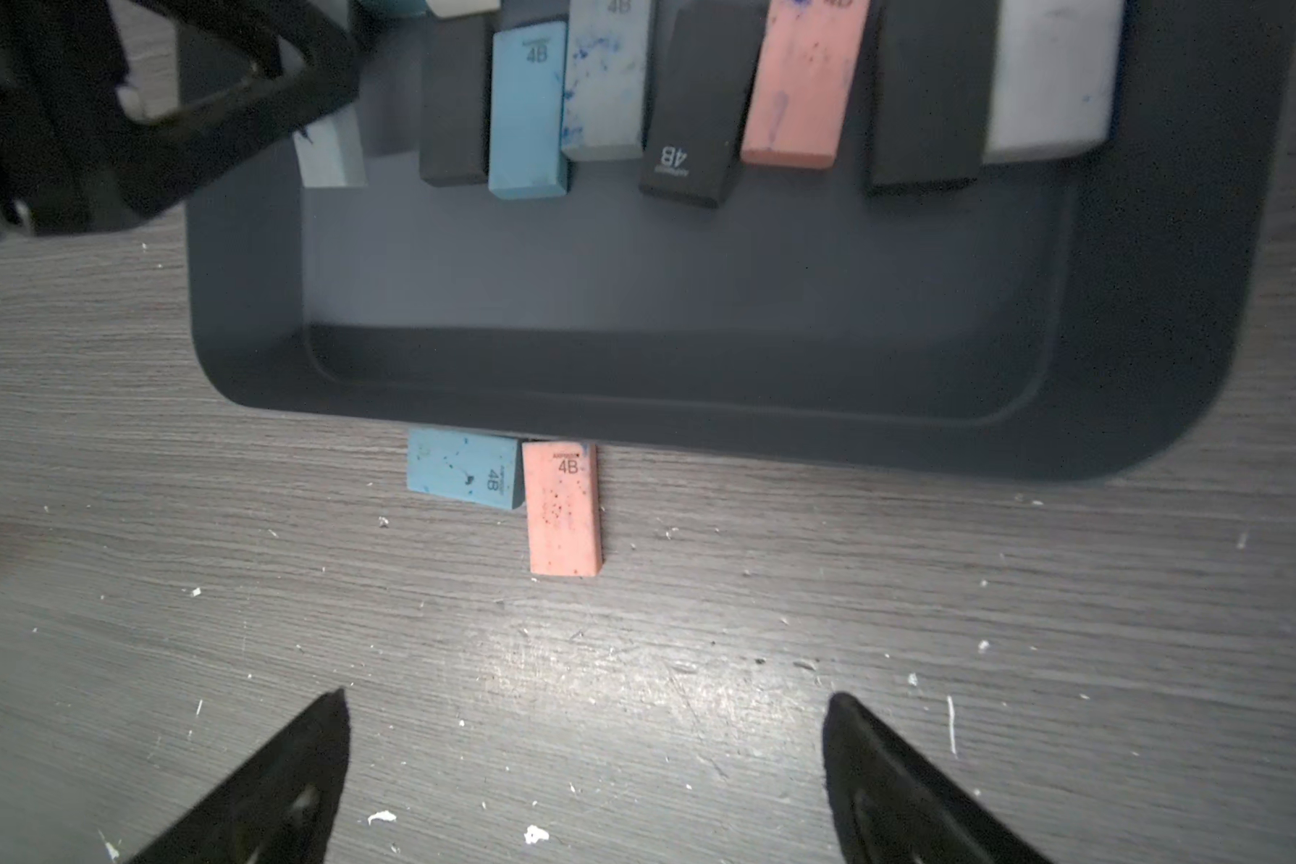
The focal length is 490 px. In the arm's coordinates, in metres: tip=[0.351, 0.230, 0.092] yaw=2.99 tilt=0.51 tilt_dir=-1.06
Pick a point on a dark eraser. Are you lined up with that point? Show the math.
Dark eraser: pixel (717, 38)
Where the gripper would land: (672, 581)
Offset right in the image ≈ 0.013 m
Offset up in the image ≈ 0.153 m
Image right, in the arm's axes = (cos(yaw), sin(yaw)) = (cos(2.99), sin(2.99)) = (-0.989, 0.151)
Image up, in the arm's axes = (-sin(yaw), cos(yaw)) = (-0.151, -0.989)
Move = offset right * image right + offset up * image up = 0.013 * (-0.989, 0.151) + 0.153 * (-0.151, -0.989) = (-0.036, -0.149) m
New position = tip + move = (0.351, 0.230) + (-0.036, -0.149) = (0.315, 0.081) m
Distance to move = sqrt((-0.036)^2 + (-0.149)^2) = 0.153 m
Lined up (within 0.02 m)? 0.153 >= 0.02, so no
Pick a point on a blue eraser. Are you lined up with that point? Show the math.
Blue eraser: pixel (528, 167)
Where the gripper would land: (672, 581)
Offset right in the image ≈ -0.045 m
Offset up in the image ≈ 0.127 m
Image right, in the arm's axes = (cos(yaw), sin(yaw)) = (cos(2.99), sin(2.99)) = (-0.989, 0.151)
Image up, in the arm's axes = (-sin(yaw), cos(yaw)) = (-0.151, -0.989)
Move = offset right * image right + offset up * image up = -0.045 * (-0.989, 0.151) + 0.127 * (-0.151, -0.989) = (0.025, -0.132) m
New position = tip + move = (0.351, 0.230) + (0.025, -0.132) = (0.376, 0.098) m
Distance to move = sqrt(0.025^2 + (-0.132)^2) = 0.134 m
Lined up (within 0.02 m)? 0.134 >= 0.02, so no
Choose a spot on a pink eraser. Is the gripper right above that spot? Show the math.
Pink eraser: pixel (814, 31)
Where the gripper would land: (672, 581)
Offset right in the image ≈ 0.038 m
Offset up in the image ≈ 0.149 m
Image right, in the arm's axes = (cos(yaw), sin(yaw)) = (cos(2.99), sin(2.99)) = (-0.989, 0.151)
Image up, in the arm's axes = (-sin(yaw), cos(yaw)) = (-0.151, -0.989)
Move = offset right * image right + offset up * image up = 0.038 * (-0.989, 0.151) + 0.149 * (-0.151, -0.989) = (-0.060, -0.142) m
New position = tip + move = (0.351, 0.230) + (-0.060, -0.142) = (0.291, 0.088) m
Distance to move = sqrt((-0.060)^2 + (-0.142)^2) = 0.154 m
Lined up (within 0.02 m)? 0.154 >= 0.02, so no
